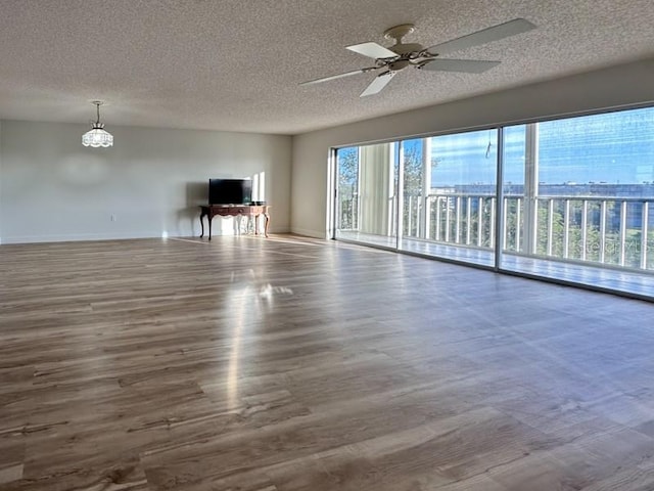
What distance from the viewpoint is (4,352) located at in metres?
3.13

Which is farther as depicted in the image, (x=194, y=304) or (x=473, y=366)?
(x=194, y=304)

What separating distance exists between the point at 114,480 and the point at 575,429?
1.89 metres

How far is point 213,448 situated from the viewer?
2.03 metres

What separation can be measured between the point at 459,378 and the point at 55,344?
257 centimetres

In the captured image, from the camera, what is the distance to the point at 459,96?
6484 millimetres

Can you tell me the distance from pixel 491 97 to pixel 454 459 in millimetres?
5281

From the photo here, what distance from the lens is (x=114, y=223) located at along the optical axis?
9852 mm

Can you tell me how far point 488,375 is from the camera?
2.85 metres

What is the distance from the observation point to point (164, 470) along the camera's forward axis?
1.86m

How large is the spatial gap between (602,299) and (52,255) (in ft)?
23.8

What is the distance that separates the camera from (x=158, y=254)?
7711 mm

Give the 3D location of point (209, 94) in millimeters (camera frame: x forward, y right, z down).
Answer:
(6359, -1469, -1892)

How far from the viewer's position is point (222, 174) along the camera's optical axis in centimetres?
1060

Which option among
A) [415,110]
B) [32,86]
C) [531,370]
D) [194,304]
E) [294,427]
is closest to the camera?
[294,427]

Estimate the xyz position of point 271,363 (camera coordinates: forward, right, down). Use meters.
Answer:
(3.01, -0.33, 0.70)

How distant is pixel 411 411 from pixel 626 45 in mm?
3691

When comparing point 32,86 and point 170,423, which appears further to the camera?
point 32,86

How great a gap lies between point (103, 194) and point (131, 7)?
703 centimetres

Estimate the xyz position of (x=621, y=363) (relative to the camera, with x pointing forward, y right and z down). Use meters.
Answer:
(3.04, 1.77, 0.71)

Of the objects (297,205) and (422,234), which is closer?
(422,234)

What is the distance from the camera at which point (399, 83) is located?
225 inches

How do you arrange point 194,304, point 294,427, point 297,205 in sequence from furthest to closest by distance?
point 297,205
point 194,304
point 294,427
